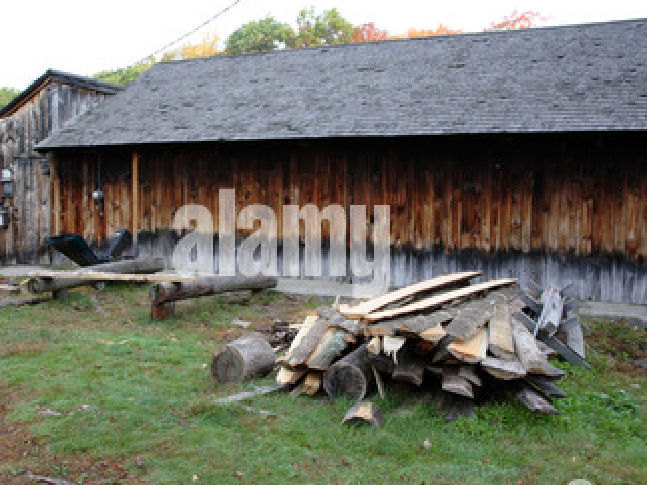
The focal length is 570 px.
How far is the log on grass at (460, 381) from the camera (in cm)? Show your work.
Opposite edges: (441, 386), (476, 387)
True size ≈ 29.7 cm
Size in the image = √((476 - 441)² + (387 - 386)²) = 35 px
Distance from the camera = focal length · true size / size in the image = 570 · 29.7 / 35 = 483.7 cm
